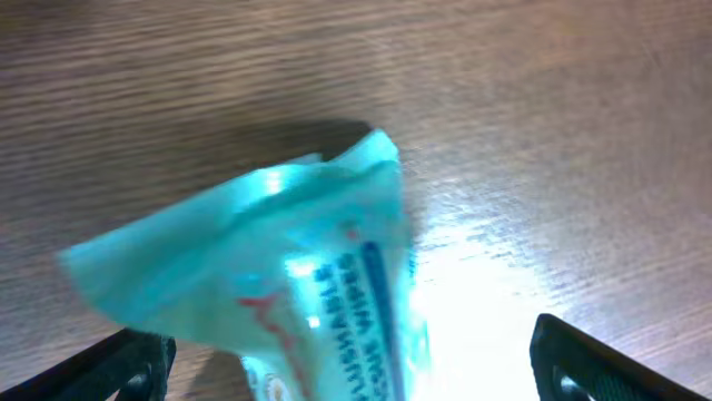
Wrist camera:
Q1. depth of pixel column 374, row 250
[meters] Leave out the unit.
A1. 0.081

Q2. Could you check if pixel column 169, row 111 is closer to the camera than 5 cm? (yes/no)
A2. No

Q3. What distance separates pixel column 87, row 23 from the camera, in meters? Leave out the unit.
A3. 0.101

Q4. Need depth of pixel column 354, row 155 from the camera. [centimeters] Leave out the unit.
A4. 10.3

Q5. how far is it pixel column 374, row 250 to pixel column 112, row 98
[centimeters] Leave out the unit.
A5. 8.9

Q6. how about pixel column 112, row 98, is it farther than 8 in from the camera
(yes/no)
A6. No

